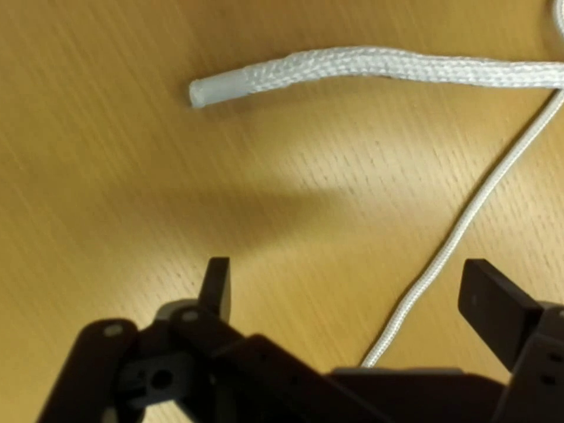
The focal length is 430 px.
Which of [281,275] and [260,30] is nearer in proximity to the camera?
[260,30]

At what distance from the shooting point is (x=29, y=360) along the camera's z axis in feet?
0.75

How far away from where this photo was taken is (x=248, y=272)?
0.24 meters

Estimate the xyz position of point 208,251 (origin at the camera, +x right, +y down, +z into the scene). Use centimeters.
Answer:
(-4.0, 2.2, 23.3)

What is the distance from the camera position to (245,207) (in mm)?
231

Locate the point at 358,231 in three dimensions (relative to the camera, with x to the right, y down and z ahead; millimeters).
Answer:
(43, 11, 244)

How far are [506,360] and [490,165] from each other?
14.1 centimetres

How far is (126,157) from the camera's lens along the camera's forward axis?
21.6 centimetres

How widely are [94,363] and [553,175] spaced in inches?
10.23

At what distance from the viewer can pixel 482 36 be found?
0.23 m

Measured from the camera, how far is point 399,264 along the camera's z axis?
0.826 feet

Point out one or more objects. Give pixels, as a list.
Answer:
- thin rope [425,278]
- thick rope [358,61]

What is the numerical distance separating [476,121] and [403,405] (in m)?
0.20

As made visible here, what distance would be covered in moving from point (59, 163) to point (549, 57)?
0.26 m

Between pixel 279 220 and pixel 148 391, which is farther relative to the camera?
pixel 279 220

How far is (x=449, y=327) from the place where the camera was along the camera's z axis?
265 millimetres

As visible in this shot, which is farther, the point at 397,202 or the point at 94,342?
the point at 397,202

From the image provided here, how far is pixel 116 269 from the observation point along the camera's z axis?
0.747ft
